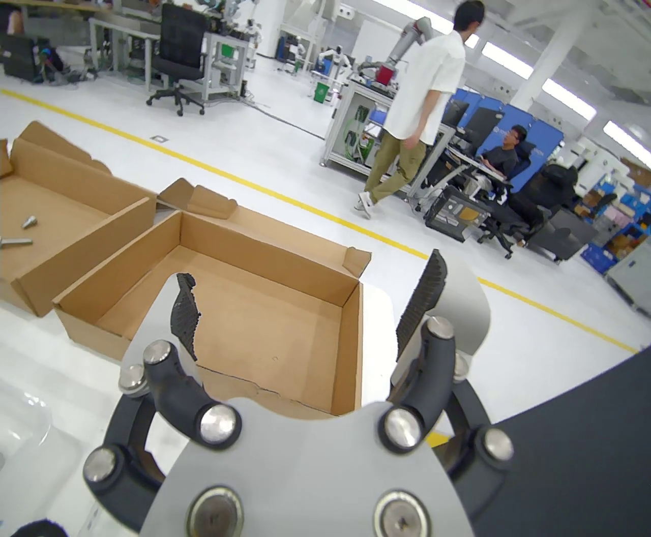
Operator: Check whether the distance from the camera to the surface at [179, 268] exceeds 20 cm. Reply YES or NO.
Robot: YES
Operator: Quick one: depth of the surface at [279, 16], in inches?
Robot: Close to 210.3 in.
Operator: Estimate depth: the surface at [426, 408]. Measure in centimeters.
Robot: 6.3 cm.
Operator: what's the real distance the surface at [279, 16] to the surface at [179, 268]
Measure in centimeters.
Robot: It comes to 755.9 cm.
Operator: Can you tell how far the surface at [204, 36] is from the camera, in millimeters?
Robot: Approximately 2434 mm.
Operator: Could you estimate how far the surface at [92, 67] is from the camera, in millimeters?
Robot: Around 2776 mm.
